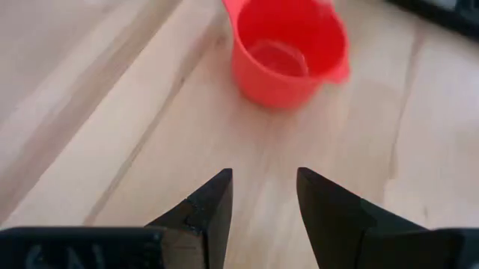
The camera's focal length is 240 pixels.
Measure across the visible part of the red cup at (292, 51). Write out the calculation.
Real size ~ 8.5 cm
Edge pixels: (232, 55), (347, 48)
Size in pixels = sqrt((347 - 232)**2 + (55 - 48)**2) = 115 px
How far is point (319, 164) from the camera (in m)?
0.198
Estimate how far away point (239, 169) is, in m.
0.185
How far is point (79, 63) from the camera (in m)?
0.194
